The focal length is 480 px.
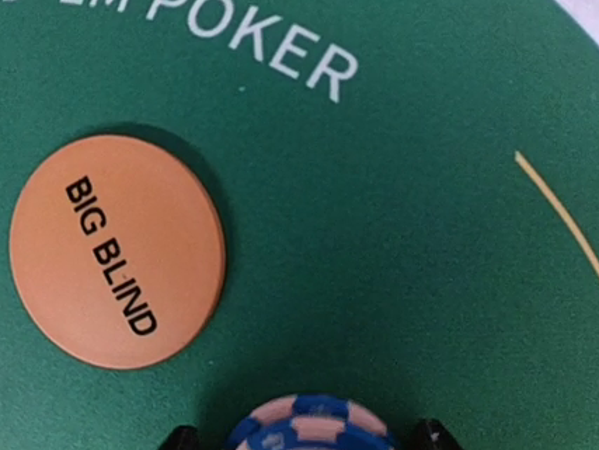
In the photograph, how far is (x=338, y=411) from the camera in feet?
0.305

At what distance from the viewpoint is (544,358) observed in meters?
0.097

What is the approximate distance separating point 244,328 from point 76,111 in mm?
59

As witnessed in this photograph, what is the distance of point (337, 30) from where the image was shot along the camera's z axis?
0.095m

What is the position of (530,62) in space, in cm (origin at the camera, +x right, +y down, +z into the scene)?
(5.1, -3.6, 9.5)

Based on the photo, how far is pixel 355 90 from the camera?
0.095 m

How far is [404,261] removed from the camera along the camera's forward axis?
96mm

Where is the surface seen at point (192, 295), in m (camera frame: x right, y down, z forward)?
(-0.021, 0.014, 0.095)

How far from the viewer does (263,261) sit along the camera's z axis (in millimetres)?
97

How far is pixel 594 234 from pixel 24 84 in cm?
13.5

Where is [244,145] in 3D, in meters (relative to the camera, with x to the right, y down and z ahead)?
(-0.011, -0.016, 0.096)

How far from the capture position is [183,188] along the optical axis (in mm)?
95

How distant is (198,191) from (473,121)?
58 millimetres

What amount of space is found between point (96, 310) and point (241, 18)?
6.9cm

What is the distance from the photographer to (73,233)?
9.5cm

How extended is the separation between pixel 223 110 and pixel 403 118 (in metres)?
0.037

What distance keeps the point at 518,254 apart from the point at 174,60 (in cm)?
8.4

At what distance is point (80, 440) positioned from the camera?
9.9 centimetres
